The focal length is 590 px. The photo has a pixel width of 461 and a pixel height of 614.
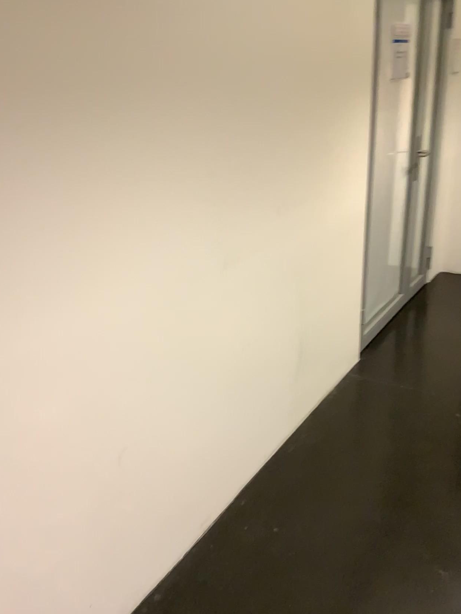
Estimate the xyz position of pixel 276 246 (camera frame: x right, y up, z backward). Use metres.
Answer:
(0.18, 0.24, -2.36)

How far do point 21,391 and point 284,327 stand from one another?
140 cm

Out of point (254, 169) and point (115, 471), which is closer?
point (115, 471)

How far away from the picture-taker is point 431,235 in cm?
467

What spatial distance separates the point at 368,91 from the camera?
3024mm

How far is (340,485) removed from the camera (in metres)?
2.39

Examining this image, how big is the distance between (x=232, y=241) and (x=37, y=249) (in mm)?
857

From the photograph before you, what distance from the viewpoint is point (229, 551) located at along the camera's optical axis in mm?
2074

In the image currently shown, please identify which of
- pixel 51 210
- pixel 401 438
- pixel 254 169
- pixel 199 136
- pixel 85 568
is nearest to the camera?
pixel 51 210

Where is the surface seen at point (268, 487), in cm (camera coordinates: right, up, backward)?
(15, -74, -240)

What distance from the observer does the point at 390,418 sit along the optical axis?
2834 mm

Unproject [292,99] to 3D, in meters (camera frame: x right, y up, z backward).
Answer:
(0.24, 0.79, -2.28)

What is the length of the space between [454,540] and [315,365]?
1.09 m

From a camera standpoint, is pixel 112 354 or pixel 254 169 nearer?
pixel 112 354

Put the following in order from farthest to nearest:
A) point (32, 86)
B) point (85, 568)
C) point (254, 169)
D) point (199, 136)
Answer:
point (254, 169), point (199, 136), point (85, 568), point (32, 86)

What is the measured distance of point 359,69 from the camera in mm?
2846

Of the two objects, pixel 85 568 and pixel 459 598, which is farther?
pixel 459 598

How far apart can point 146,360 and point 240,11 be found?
3.72ft

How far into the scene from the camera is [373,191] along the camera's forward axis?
3455mm

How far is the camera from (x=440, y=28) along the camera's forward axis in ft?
13.6

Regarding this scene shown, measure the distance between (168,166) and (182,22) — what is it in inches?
15.3

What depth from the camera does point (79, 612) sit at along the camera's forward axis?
1644mm

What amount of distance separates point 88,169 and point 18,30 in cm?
33
